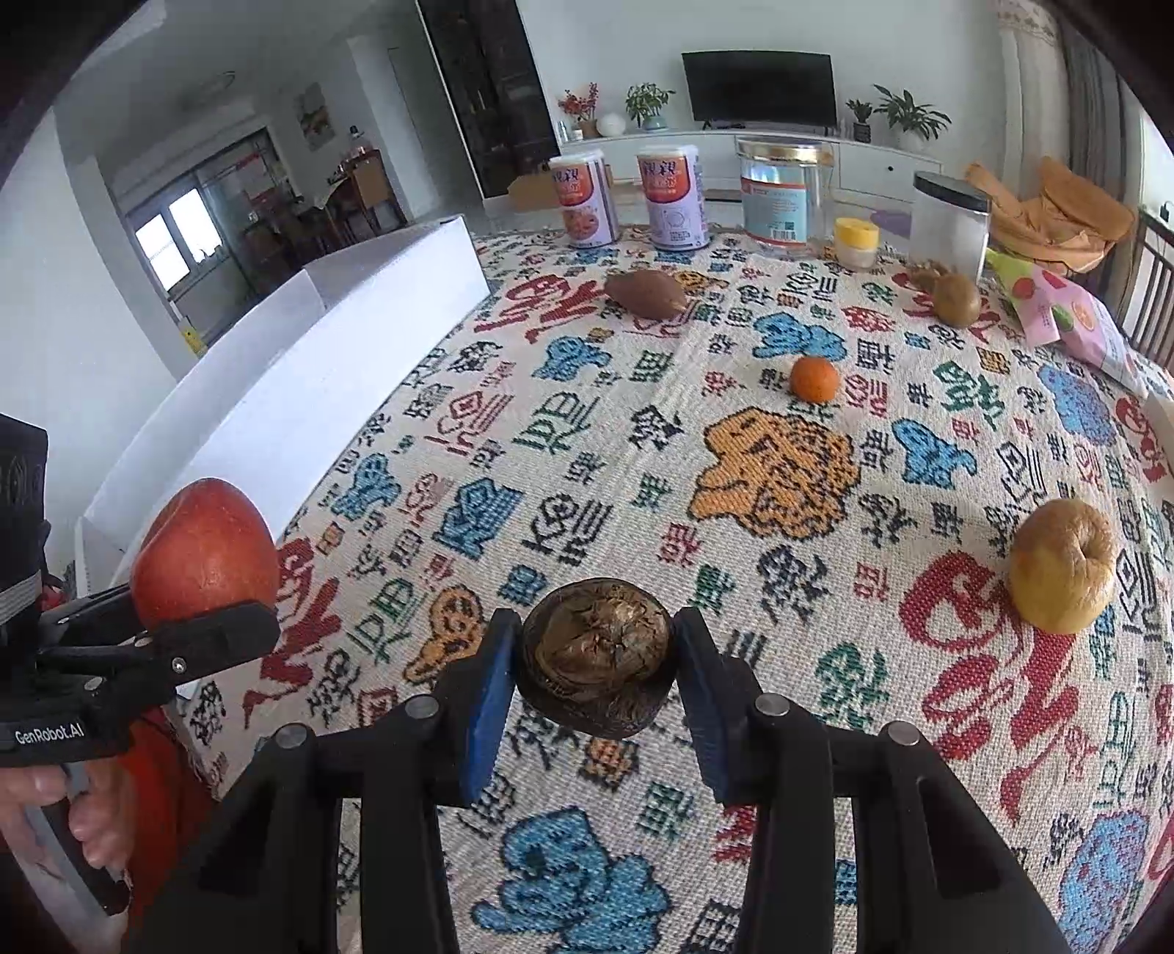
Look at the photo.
Q: The bench located at (x=734, y=588) from the dark brown round fruit located at (x=596, y=665), distance, in cm?
A: 11.8 cm
Q: Distance from camera: which is greater, the dark brown round fruit located at (x=596, y=665) or the bench located at (x=734, y=588)?
A: The bench
Q: the dark brown round fruit located at (x=596, y=665), width
Use cm.
A: 3.8 cm
